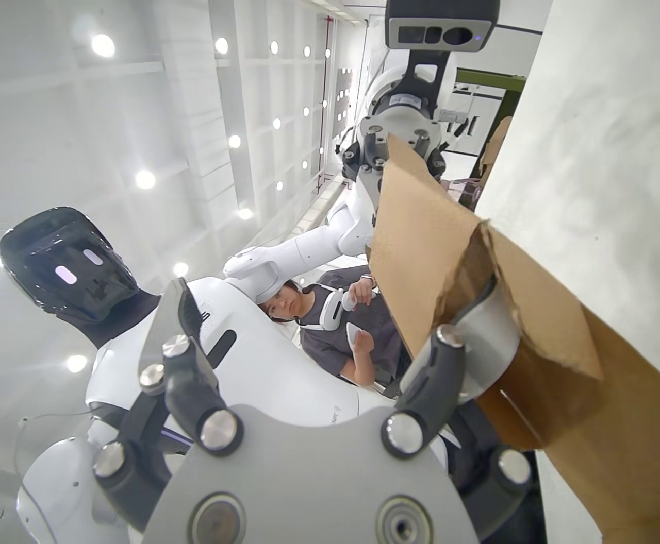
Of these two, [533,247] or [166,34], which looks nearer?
[533,247]

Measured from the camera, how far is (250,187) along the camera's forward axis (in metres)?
5.561

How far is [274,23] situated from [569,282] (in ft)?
21.803

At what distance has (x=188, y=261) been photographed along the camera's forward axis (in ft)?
15.824

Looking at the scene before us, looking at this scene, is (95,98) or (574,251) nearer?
(574,251)

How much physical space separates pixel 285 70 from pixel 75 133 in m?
4.355

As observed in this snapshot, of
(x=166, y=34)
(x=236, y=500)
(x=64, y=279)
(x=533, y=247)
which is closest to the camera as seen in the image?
(x=236, y=500)

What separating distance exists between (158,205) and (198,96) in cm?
199.8

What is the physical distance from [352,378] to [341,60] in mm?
8086

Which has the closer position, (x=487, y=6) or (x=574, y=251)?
(x=487, y=6)

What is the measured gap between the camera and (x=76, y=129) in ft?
9.481

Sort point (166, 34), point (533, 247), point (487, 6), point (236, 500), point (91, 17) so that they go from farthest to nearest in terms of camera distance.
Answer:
point (166, 34), point (91, 17), point (533, 247), point (487, 6), point (236, 500)

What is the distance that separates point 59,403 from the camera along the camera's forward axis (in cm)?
279.0

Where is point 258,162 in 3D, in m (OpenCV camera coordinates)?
(-1.460, -2.250, 5.636)

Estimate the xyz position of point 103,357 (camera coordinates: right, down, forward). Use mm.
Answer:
(-357, 162, 382)

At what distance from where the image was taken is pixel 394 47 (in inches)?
6.53

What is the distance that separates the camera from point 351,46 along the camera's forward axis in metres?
6.184

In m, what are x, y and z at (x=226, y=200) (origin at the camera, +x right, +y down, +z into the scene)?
(-2.033, -1.269, 5.226)

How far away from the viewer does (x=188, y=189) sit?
452.5cm

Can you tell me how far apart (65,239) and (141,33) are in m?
4.590

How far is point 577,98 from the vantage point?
25.6cm

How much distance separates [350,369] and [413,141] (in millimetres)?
892

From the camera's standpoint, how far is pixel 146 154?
3.736 meters
